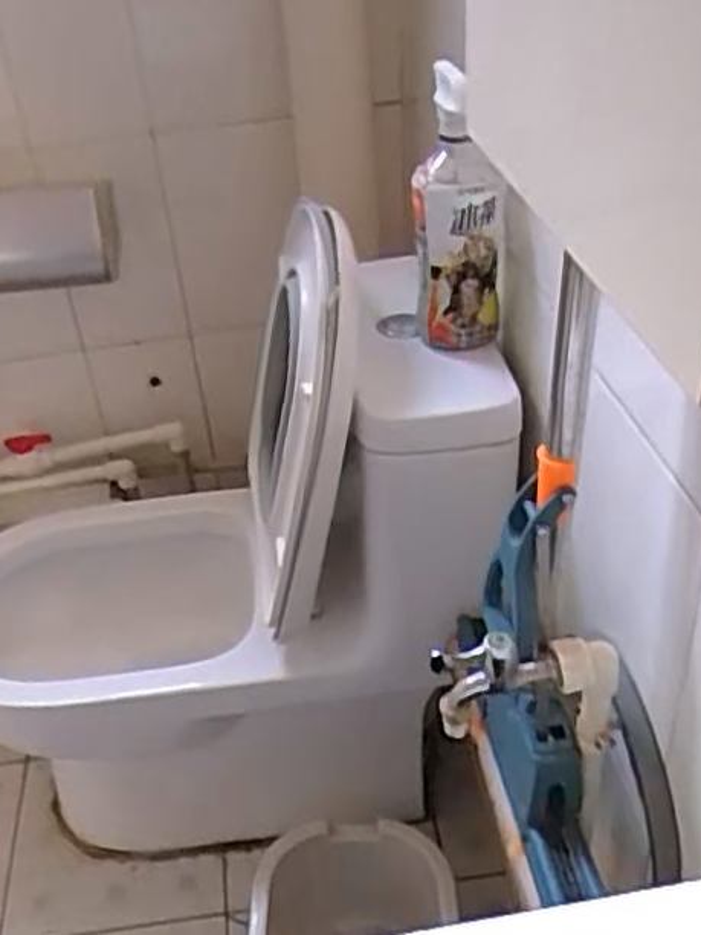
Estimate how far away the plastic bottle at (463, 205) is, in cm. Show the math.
Edges: (454, 64), (452, 351)
True size ≈ 29.0 cm
Apparent size = √((454 − 452)² + (351 − 64)²) = 287 px
Focal length ≈ 970 px
Distance = focal length × true size ÷ apparent size = 970 × 29.0 ÷ 287 = 98.0 cm
